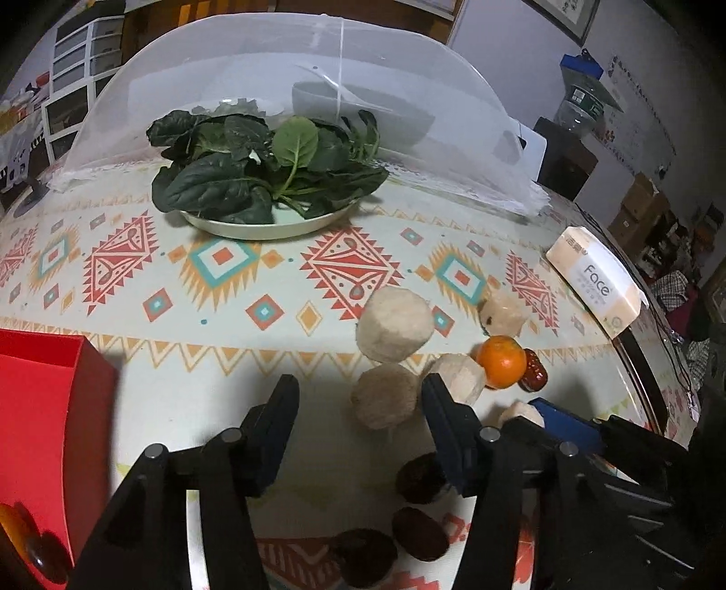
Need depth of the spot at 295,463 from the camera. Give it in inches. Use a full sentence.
The z-distance from the camera to the spot at 295,463 is 4.4 inches.
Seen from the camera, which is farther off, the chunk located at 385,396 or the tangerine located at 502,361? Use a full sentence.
Depth comparison of the chunk located at 385,396 and the tangerine located at 502,361: the farther is the tangerine.
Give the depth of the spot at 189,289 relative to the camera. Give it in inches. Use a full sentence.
The estimated depth of the spot at 189,289 from the camera is 6.0 inches.
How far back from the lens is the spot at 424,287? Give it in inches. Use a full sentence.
Judging by eye, the spot at 424,287 is 7.9 inches from the camera.
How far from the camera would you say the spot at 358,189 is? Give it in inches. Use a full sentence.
Seen from the camera, the spot at 358,189 lies at a depth of 7.5 inches.
